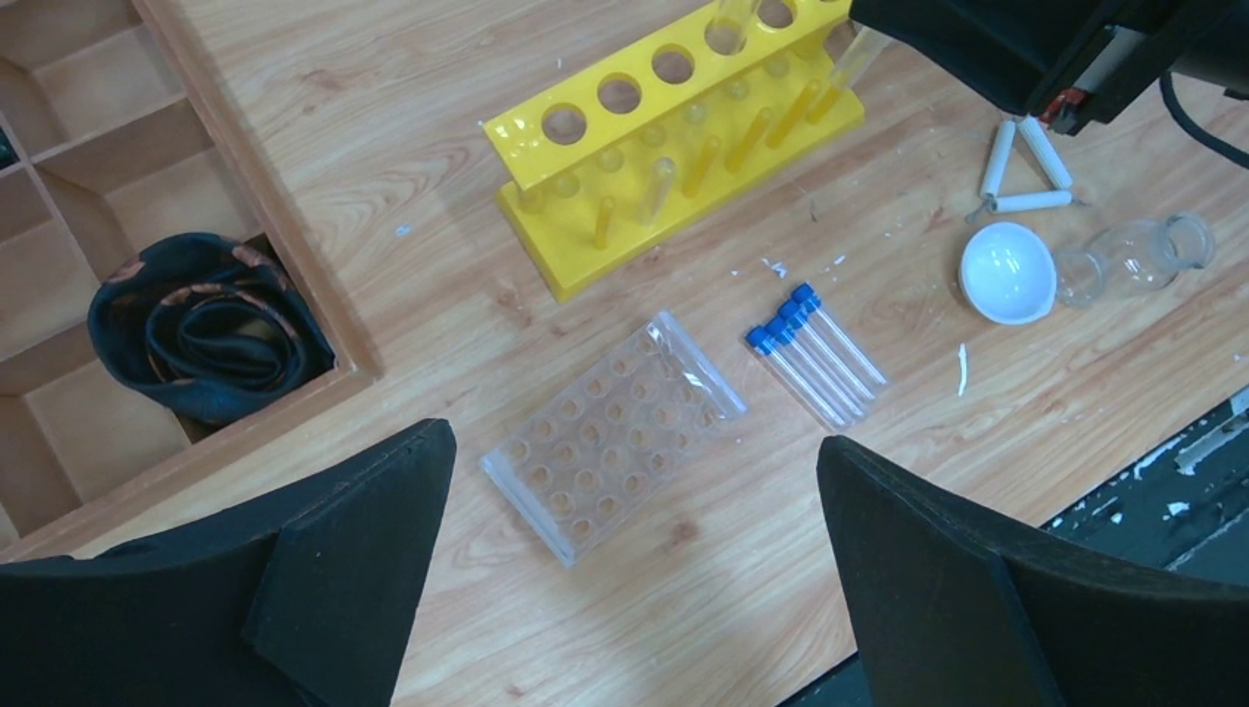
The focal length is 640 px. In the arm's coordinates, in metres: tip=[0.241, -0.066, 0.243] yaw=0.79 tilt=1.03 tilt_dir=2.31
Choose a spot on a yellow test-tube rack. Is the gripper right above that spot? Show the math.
Yellow test-tube rack: at (731, 117)
Going straight down, the gripper lands at: (602, 452)
Gap right in the picture: about 0.063 m
Gap up in the picture: about 0.181 m
Picture right, in the arm's axes = (cos(yaw), sin(yaw)) = (cos(0.79), sin(0.79)) = (0.704, 0.710)
Picture up, in the arm's axes = (-sin(yaw), cos(yaw)) = (-0.710, 0.704)
Move = gap right * picture right + gap up * picture up = 0.063 * (0.704, 0.710) + 0.181 * (-0.710, 0.704) = (-0.084, 0.172) m
New position = tip + move = (0.241, -0.066) + (-0.084, 0.172) = (0.157, 0.106) m
Distance to move = sqrt((-0.084)^2 + 0.172^2) = 0.191 m
Lined up (within 0.02 m)? 0.191 >= 0.02, so no
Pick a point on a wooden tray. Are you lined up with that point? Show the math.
Wooden tray: at (140, 168)
Going straight down, the gripper lands at: (602, 452)
Gap right in the picture: about -0.267 m
Gap up in the picture: about 0.153 m
Picture right, in the arm's axes = (cos(yaw), sin(yaw)) = (cos(0.79), sin(0.79)) = (0.704, 0.710)
Picture up, in the arm's axes = (-sin(yaw), cos(yaw)) = (-0.710, 0.704)
Move = gap right * picture right + gap up * picture up = -0.267 * (0.704, 0.710) + 0.153 * (-0.710, 0.704) = (-0.297, -0.082) m
New position = tip + move = (0.241, -0.066) + (-0.297, -0.082) = (-0.056, -0.148) m
Distance to move = sqrt((-0.297)^2 + (-0.082)^2) = 0.308 m
Lined up (within 0.02 m)? 0.308 >= 0.02, so no
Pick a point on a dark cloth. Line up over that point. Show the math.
Dark cloth: at (201, 324)
Going straight down, the gripper lands at: (602, 452)
Gap right in the picture: about -0.203 m
Gap up in the picture: about 0.057 m
Picture right, in the arm's axes = (cos(yaw), sin(yaw)) = (cos(0.79), sin(0.79)) = (0.704, 0.710)
Picture up, in the arm's axes = (-sin(yaw), cos(yaw)) = (-0.710, 0.704)
Move = gap right * picture right + gap up * picture up = -0.203 * (0.704, 0.710) + 0.057 * (-0.710, 0.704) = (-0.183, -0.104) m
New position = tip + move = (0.241, -0.066) + (-0.183, -0.104) = (0.058, -0.170) m
Distance to move = sqrt((-0.183)^2 + (-0.104)^2) = 0.210 m
Lined up to begin with (within 0.02 m)? 0.210 >= 0.02, so no
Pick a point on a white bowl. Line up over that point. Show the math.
White bowl: at (1008, 276)
Going straight down, the gripper lands at: (602, 452)
Gap right in the picture: about 0.257 m
Gap up in the picture: about 0.115 m
Picture right, in the arm's axes = (cos(yaw), sin(yaw)) = (cos(0.79), sin(0.79)) = (0.704, 0.710)
Picture up, in the arm's axes = (-sin(yaw), cos(yaw)) = (-0.710, 0.704)
Move = gap right * picture right + gap up * picture up = 0.257 * (0.704, 0.710) + 0.115 * (-0.710, 0.704) = (0.099, 0.263) m
New position = tip + move = (0.241, -0.066) + (0.099, 0.263) = (0.340, 0.197) m
Distance to move = sqrt(0.099^2 + 0.263^2) = 0.281 m
Lined up to begin with (within 0.02 m)? 0.281 >= 0.02, so no
